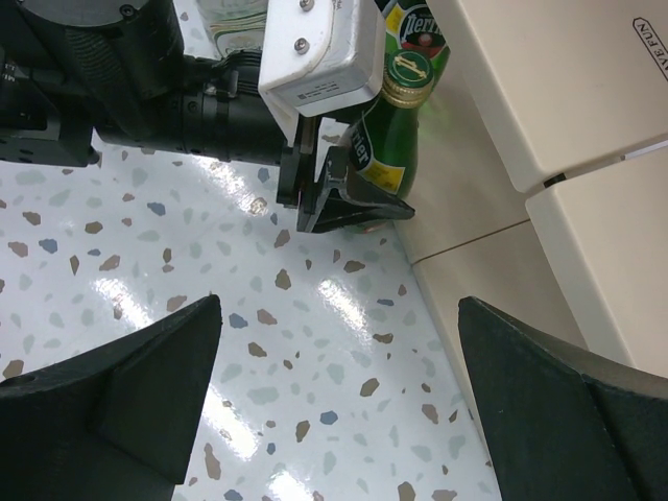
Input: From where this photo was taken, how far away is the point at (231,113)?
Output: I'd estimate 22.4 centimetres.
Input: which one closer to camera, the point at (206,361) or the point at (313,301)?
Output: The point at (206,361) sits closer.
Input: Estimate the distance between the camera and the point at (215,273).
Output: That's 38.9 centimetres.
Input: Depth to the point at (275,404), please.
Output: The camera is 37.1 centimetres from the point at (275,404).
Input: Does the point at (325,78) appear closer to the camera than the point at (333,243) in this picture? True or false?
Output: True.
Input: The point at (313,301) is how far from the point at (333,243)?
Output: Around 5.9 centimetres.
